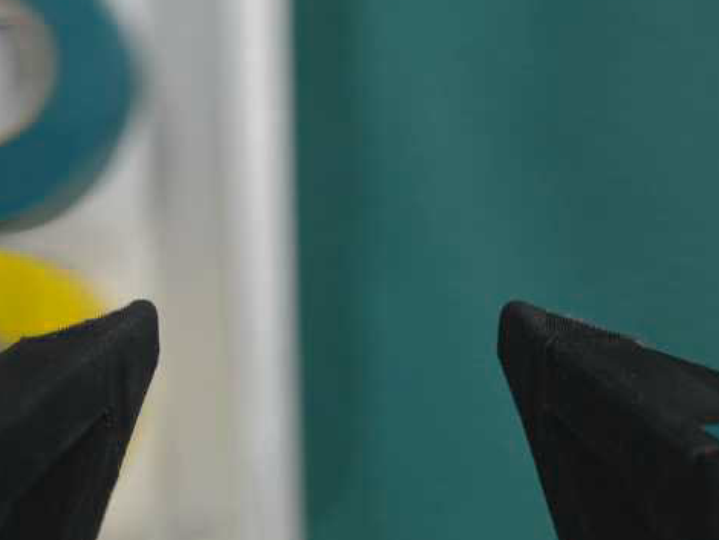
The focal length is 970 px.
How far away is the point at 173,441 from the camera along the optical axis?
0.778 ft

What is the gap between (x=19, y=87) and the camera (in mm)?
230

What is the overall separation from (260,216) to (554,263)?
7.4 cm

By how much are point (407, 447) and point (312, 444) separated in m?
0.023

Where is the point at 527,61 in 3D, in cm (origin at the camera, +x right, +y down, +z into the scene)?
(4.0, -4.9, 23.5)

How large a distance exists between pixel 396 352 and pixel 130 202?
2.99 inches

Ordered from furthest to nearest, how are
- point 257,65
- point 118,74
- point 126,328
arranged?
point 118,74 > point 257,65 > point 126,328

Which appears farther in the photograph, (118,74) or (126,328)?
(118,74)

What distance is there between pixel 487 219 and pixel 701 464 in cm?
14.4

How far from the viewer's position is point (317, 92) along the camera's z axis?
239mm

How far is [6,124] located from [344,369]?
10.0cm

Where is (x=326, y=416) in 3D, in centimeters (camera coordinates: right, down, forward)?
(-0.8, 3.5, 23.4)

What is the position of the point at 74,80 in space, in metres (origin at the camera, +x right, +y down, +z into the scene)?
(-0.067, -0.044, 0.225)

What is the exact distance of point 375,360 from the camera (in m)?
0.234

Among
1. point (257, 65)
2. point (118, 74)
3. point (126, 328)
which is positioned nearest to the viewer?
point (126, 328)

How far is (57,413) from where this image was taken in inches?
4.93

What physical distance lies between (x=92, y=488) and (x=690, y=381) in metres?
0.085

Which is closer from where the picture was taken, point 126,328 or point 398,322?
point 126,328

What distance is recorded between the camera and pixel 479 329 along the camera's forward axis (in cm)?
23.2

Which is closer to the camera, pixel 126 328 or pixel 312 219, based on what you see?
pixel 126 328

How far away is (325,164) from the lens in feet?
0.779

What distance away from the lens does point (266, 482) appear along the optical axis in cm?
20.1

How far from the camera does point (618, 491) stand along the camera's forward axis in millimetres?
132
